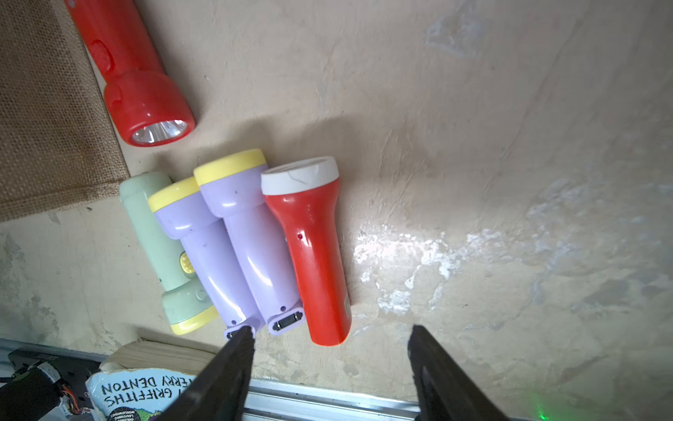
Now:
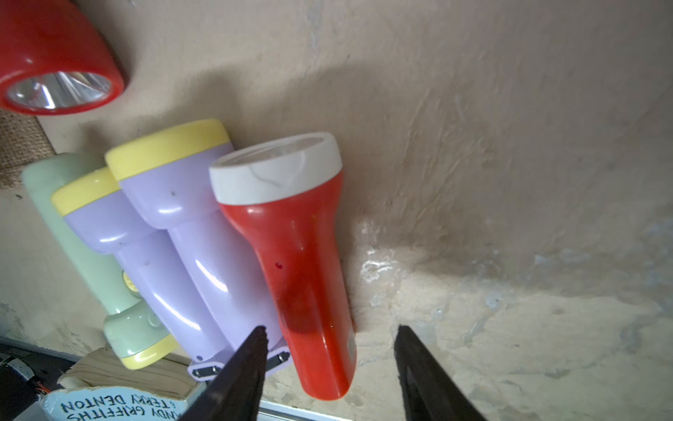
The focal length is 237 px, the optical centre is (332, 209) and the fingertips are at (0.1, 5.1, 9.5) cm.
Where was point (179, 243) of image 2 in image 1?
[230, 228]
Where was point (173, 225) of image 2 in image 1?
[230, 214]
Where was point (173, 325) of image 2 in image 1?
[216, 295]
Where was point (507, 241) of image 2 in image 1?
[448, 225]
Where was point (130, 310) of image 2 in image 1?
[182, 287]
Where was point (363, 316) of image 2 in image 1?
[356, 291]
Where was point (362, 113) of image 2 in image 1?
[352, 144]
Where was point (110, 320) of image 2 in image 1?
[166, 295]
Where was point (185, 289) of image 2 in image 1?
[228, 265]
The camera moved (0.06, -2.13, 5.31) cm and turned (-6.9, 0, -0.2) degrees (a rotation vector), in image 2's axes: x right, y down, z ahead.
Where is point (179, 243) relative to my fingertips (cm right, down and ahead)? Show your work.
In image 1: (230, 228)
Lens distortion: small
Without the rotation = (230, 228) rotated by (6.9, 0, 0.2) degrees = (230, 199)
Disparity in x = 230 − 179 = 51 px
Pixels from centre = 230 − 332 = -102 px
Depth = (focal length × move right − pixels from centre × move ahead) ÷ disparity = (237 × 0.06 − (-102) × 5.31) ÷ 51 = (14.22 − (-541.62)) ÷ 51 = 555.84 ÷ 51 = 10.9 cm
Right of the camera = (x − centre x) × depth ÷ focal length = (179 − 332) × 10.9 ÷ 237 = -7.0 cm
Down from the camera = (y − centre y) × depth ÷ focal length = (243 − 209) × 10.9 ÷ 237 = 1.6 cm
From the fingertips = (right, down, depth) − fingertips = (-7.0, 1.6, 10.9) − (0.1, 5.1, 9.5) = (-7.1, -3.5, 1.4) cm
Is that point where the fingertips would close? no
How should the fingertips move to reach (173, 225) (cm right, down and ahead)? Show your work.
In image 1: (230, 214)
Lens distortion: small
Without the rotation = (230, 214) rotated by (6.9, 0, 0.2) degrees = (230, 185)
Disparity in x = 230 − 173 = 57 px
Pixels from centre = 230 − 332 = -102 px
Depth = (focal length × move right − pixels from centre × move ahead) ÷ disparity = (237 × 0.06 − (-102) × 5.31) ÷ 57 = (14.22 − (-541.62)) ÷ 57 = 555.84 ÷ 57 = 9.8 cm
Right of the camera = (x − centre x) × depth ÷ focal length = (173 − 332) × 9.8 ÷ 237 = -6.6 cm
Down from the camera = (y − centre y) × depth ÷ focal length = (225 − 209) × 9.8 ÷ 237 = 0.7 cm
From the fingertips = (right, down, depth) − fingertips = (-6.6, 0.7, 9.8) − (0.1, 5.1, 9.5) = (-6.7, -4.4, 0.3) cm
Is that point where the fingertips would close? no
